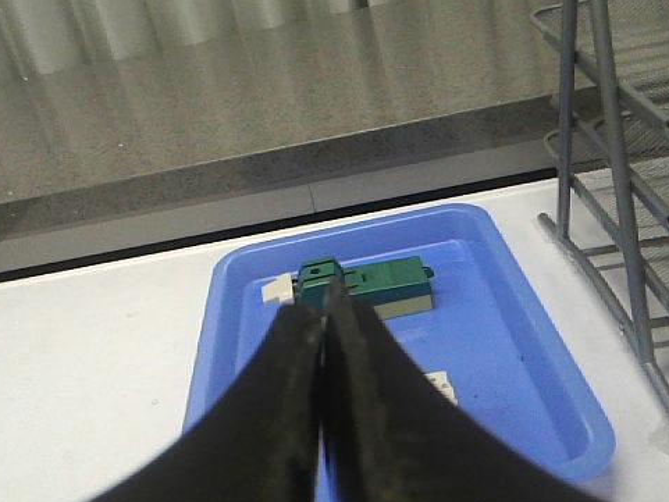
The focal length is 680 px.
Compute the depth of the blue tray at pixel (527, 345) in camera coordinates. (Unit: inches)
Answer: Maybe 19.3 in.
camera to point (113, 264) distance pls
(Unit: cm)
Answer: Roughly 75.7 cm from the viewpoint.
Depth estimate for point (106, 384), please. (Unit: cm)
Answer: The camera is 58.0 cm from point (106, 384).
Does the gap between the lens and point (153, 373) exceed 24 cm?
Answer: Yes.
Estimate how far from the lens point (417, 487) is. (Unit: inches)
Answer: 2.6 in or so.
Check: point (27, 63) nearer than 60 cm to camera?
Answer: No.
